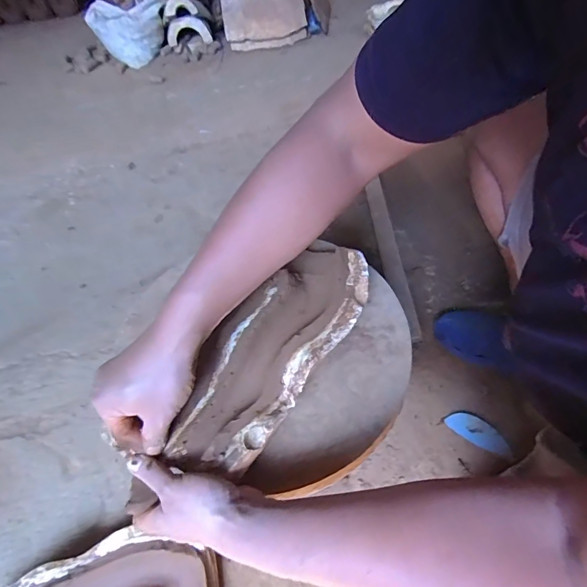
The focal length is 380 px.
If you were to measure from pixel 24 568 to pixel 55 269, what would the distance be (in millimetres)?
690

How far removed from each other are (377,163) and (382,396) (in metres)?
0.26

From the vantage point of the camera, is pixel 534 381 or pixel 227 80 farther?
pixel 227 80

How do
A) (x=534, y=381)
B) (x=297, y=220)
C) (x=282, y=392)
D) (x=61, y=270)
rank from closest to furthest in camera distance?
(x=297, y=220) → (x=282, y=392) → (x=534, y=381) → (x=61, y=270)

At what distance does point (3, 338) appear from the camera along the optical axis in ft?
3.02

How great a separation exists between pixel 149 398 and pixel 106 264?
829 millimetres

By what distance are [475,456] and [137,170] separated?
4.384 ft

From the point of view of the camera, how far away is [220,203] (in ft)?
4.08

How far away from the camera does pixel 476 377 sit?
0.74 metres

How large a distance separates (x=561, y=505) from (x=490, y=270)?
732 mm

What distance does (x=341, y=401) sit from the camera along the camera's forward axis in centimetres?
45.7

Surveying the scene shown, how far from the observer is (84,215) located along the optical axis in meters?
1.16

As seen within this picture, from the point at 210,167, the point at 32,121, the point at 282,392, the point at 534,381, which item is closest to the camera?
the point at 282,392

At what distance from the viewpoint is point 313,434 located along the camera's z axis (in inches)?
16.97

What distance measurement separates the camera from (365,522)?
0.28 meters

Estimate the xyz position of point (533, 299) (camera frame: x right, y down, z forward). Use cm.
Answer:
(22.0, 0.5, 35.0)

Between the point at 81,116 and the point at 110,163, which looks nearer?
the point at 110,163

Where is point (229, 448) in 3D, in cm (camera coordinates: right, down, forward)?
(-6.3, 15.4, 38.0)

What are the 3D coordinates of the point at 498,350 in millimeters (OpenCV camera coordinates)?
(404, 113, 754)

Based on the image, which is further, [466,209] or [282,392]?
[466,209]

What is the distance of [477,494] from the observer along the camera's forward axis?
0.26 metres

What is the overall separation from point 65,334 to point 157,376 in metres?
0.72

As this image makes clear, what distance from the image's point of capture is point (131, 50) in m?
1.82
